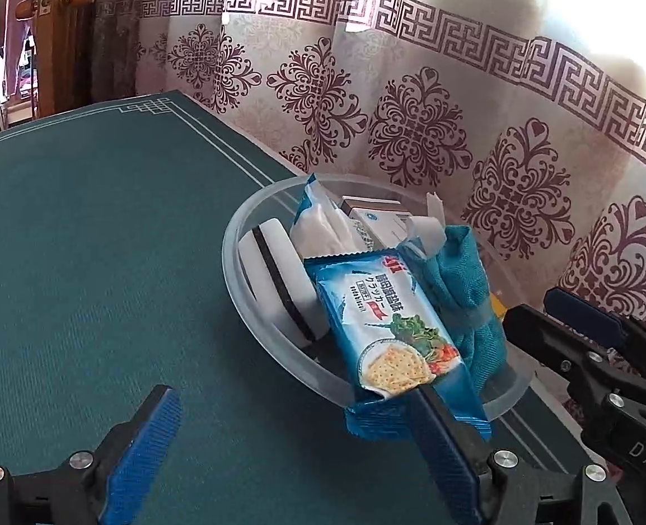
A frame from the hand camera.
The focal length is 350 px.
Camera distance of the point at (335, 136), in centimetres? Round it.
Around 32 cm.
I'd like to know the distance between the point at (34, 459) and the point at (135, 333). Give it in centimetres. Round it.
Around 9 cm.
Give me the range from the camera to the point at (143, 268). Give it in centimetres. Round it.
Around 21 cm.
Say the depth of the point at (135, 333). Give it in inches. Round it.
Around 7 in.
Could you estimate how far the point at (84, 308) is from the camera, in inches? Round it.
Around 7 in.
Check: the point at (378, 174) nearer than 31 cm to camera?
Nope.
